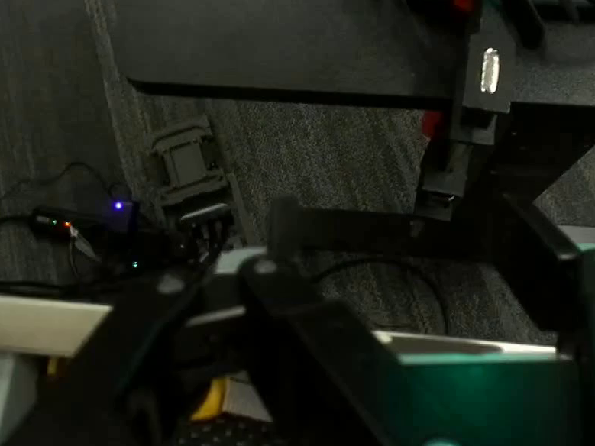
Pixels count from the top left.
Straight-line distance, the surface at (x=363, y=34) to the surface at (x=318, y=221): 28 in.
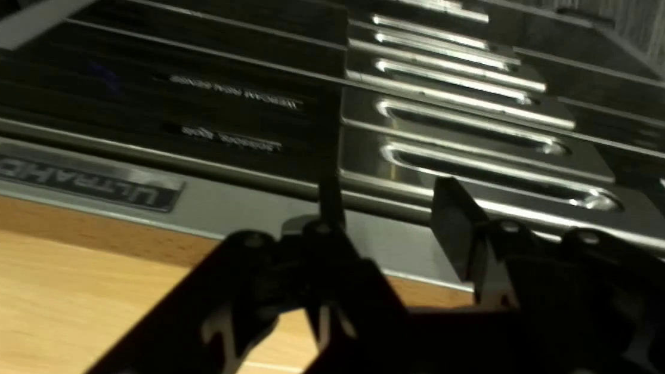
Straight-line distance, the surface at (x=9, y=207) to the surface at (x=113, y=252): 2 in.
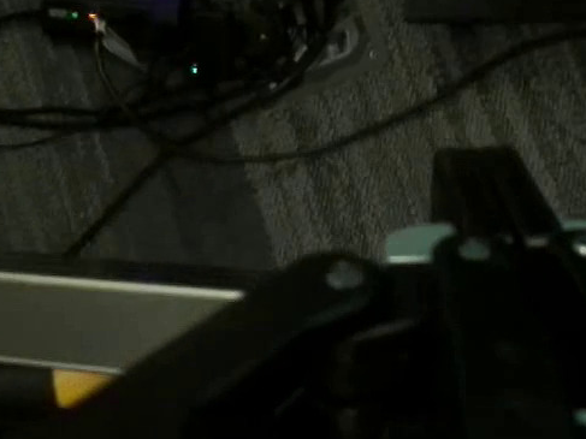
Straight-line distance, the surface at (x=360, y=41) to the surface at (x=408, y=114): 4 in.
